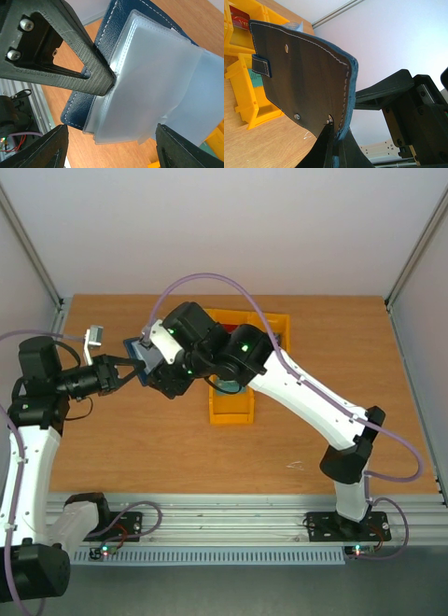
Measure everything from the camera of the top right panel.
Q: How far is the fingertip position from the card holder at pixel column 305, row 80 in millimeters? Format: JSON
A: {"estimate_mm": 48}
